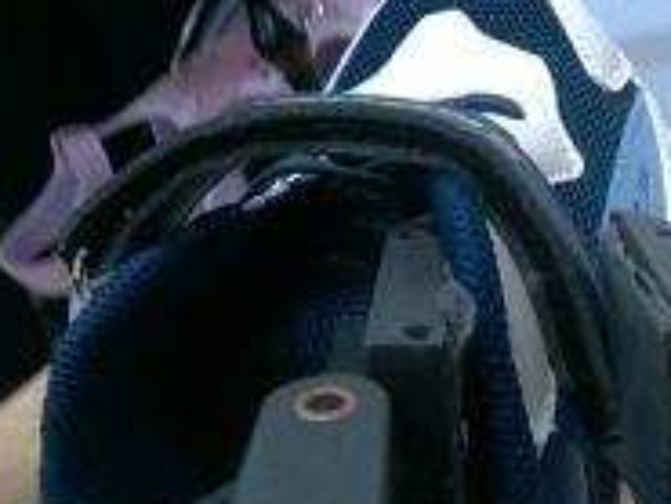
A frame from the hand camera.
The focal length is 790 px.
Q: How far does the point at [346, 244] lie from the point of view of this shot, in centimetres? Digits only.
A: 12.4
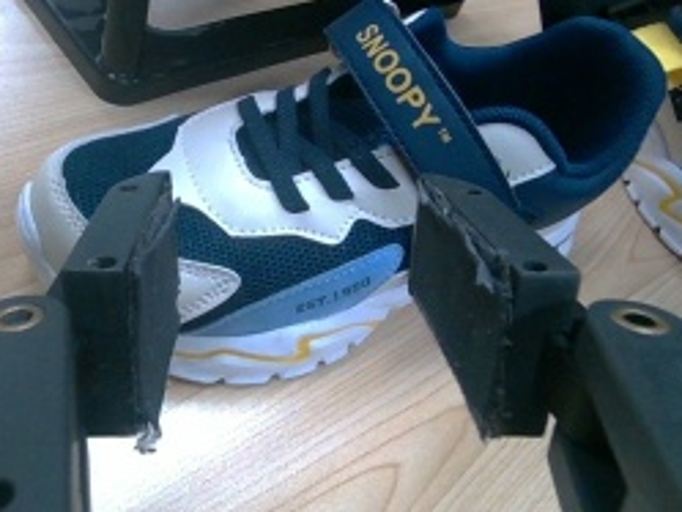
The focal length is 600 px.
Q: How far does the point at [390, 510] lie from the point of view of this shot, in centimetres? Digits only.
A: 19.3
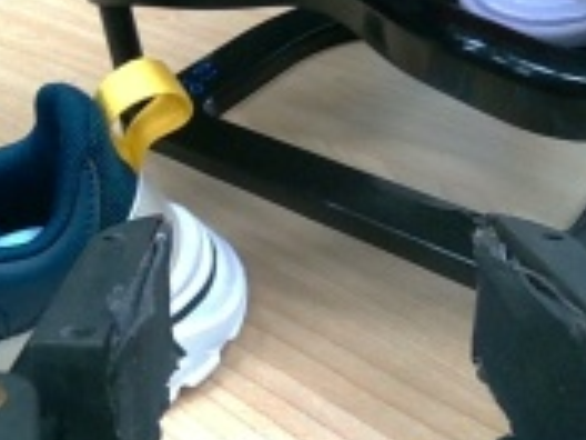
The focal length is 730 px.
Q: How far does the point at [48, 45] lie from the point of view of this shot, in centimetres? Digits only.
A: 48.5
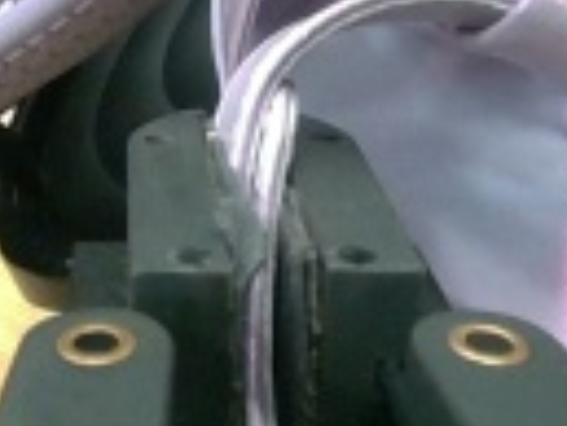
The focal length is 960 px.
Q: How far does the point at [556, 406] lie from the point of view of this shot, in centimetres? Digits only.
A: 6.8
